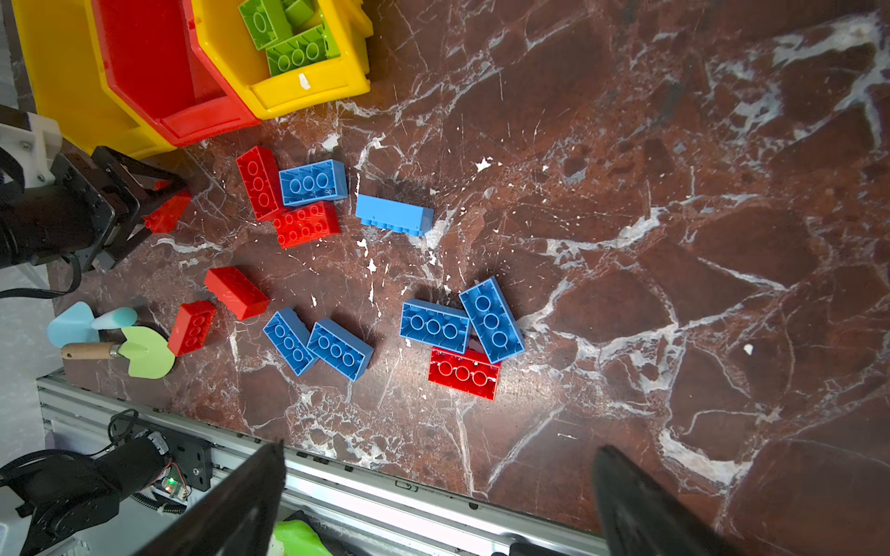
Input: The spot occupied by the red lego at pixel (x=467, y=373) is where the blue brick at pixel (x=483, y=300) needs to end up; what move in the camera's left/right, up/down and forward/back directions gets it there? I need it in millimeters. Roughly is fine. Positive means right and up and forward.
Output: -12, -64, 12
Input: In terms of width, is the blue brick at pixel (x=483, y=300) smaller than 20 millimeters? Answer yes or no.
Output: no
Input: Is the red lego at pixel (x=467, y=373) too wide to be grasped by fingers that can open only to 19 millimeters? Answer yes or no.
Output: yes
